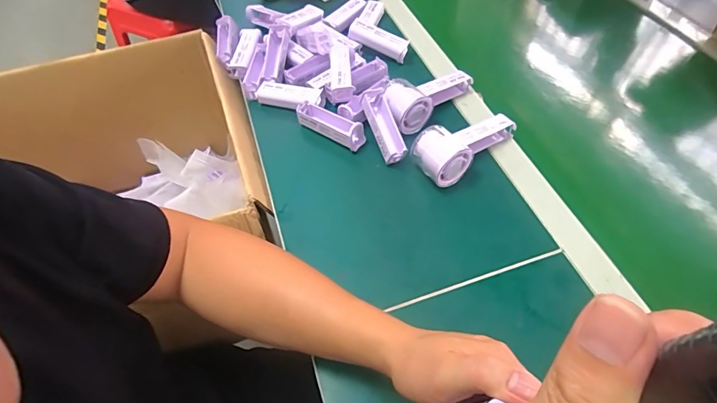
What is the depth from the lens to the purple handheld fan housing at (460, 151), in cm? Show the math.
Opposite edges: (426, 176), (502, 114)
Physical size across the line of sight ~ 12.9 cm
Size in the image = sqrt((502 - 426)**2 + (176 - 114)**2) = 98 px
Focal length ~ 410 px
Depth = focal length * physical size / size in the image = 410 * 12.9 / 98 = 54.0 cm
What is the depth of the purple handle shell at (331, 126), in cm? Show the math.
Opposite edges: (297, 106), (365, 142)
Physical size across the line of sight ~ 11.0 cm
Size in the image = sqrt((365 - 297)**2 + (142 - 106)**2) = 77 px
Depth = focal length * physical size / size in the image = 410 * 11.0 / 77 = 58.6 cm
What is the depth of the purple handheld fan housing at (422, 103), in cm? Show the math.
Opposite edges: (399, 130), (467, 74)
Physical size across the line of sight ~ 13.0 cm
Size in the image = sqrt((467 - 399)**2 + (130 - 74)**2) = 88 px
Depth = focal length * physical size / size in the image = 410 * 13.0 / 88 = 60.6 cm
